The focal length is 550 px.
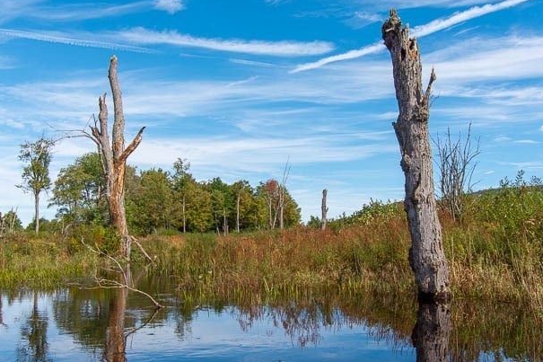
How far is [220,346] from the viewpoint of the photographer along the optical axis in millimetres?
7358

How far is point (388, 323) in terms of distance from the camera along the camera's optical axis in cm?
859

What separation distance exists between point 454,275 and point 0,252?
41.1 ft

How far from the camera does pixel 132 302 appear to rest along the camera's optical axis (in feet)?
36.2

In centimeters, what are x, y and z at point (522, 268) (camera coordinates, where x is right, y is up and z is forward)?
(436, -151, 959)

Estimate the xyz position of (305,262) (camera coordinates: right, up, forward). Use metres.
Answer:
(0.85, -2.04, 13.79)

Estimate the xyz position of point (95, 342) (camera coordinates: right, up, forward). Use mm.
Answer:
(-2373, -2180, 7445)

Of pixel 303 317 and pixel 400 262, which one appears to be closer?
pixel 303 317

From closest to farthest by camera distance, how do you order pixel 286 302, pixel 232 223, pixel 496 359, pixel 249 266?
pixel 496 359 < pixel 286 302 < pixel 249 266 < pixel 232 223

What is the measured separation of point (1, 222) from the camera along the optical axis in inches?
760

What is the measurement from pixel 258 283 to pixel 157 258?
758 cm

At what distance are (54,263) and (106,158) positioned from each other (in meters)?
5.67

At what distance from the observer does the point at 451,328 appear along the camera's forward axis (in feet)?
26.1

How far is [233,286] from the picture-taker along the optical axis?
499 inches

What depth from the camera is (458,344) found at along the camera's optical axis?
705 cm

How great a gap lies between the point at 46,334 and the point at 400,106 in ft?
23.7

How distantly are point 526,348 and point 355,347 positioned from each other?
2.08 metres

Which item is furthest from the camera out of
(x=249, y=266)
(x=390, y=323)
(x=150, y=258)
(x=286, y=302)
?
(x=150, y=258)

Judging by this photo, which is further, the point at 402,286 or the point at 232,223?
the point at 232,223

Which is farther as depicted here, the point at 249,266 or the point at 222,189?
the point at 222,189

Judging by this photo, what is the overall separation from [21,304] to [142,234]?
130 feet

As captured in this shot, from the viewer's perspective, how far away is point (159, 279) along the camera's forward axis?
15691 mm

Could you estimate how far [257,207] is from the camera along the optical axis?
70.5m
